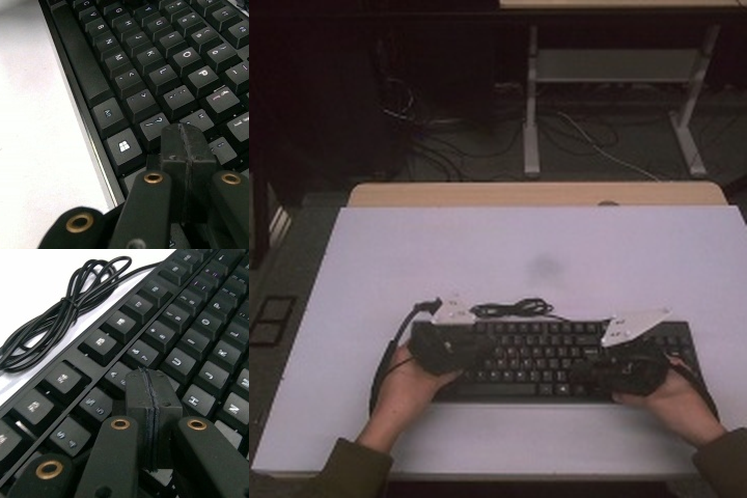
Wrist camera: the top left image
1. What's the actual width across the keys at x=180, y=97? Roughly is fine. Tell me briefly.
The keys at x=180, y=97 is approximately 2 centimeters in width.
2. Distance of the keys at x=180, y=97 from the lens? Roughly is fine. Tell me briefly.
The z-distance from the camera to the keys at x=180, y=97 is 13 centimeters.
